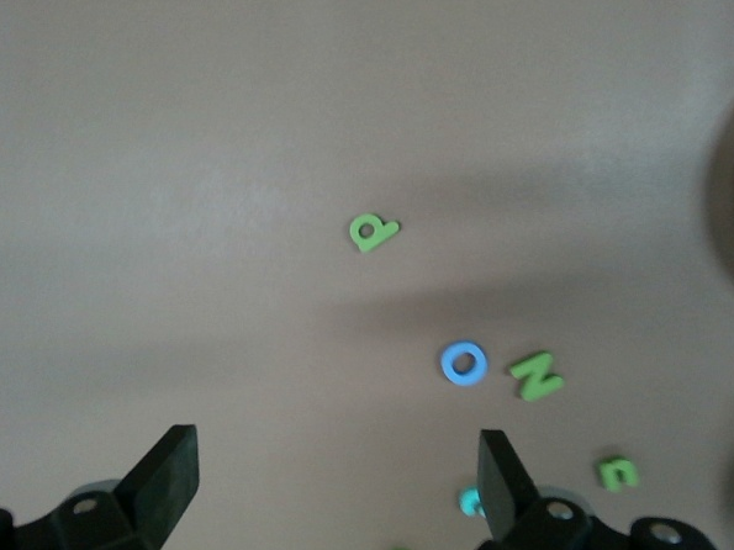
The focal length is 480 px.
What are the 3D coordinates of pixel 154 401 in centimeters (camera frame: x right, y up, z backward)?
(-16.3, -9.7, -36.7)

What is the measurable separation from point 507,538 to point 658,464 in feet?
1.18

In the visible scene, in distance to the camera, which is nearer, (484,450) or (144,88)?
(484,450)

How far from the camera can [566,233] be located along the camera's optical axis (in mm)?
347

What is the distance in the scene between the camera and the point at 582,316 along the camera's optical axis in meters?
0.36

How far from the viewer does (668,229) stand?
0.35 meters

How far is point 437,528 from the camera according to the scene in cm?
38.2

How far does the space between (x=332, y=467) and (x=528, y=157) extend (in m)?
0.28

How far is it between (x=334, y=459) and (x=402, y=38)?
0.32 m

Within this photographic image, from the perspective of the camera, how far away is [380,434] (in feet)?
1.22

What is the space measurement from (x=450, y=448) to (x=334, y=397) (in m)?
0.10

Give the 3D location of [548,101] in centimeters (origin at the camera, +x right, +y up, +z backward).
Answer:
(12.8, 12.2, -33.3)

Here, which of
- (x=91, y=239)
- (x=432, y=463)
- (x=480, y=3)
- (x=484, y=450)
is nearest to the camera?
(x=484, y=450)

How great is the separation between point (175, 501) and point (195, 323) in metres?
0.24

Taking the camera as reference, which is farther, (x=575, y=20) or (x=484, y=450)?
(x=575, y=20)

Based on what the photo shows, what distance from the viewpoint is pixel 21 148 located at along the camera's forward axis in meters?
0.34

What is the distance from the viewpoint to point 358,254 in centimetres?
35.0

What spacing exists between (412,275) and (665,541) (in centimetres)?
26.6

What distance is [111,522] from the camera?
0.10m

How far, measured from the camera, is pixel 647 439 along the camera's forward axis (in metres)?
0.37

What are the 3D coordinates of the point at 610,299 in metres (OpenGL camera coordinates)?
(0.181, -0.018, -0.354)

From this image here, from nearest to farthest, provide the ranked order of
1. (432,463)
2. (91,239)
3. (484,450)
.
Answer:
(484,450) < (91,239) < (432,463)
